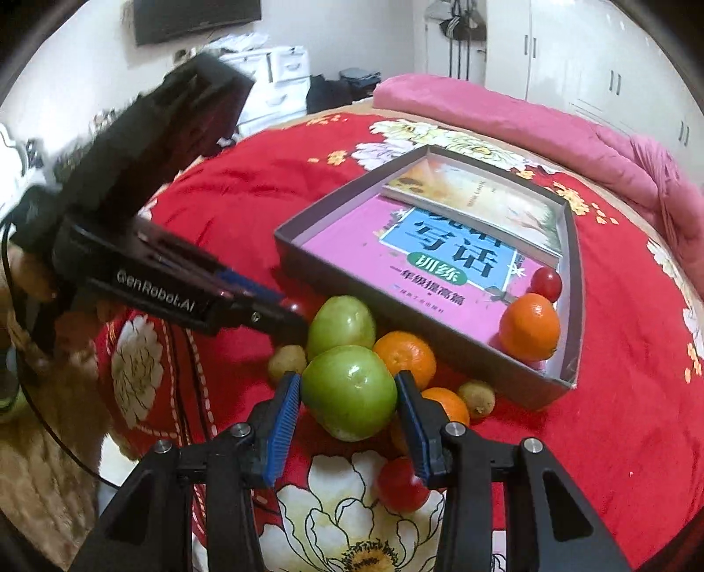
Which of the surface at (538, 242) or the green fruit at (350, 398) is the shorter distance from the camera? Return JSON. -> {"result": "green fruit at (350, 398)"}
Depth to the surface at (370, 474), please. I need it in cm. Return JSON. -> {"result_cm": 12.1}
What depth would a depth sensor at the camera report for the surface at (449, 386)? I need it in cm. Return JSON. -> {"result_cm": 14.5}
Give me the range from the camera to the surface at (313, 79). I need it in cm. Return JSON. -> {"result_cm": 118.3}
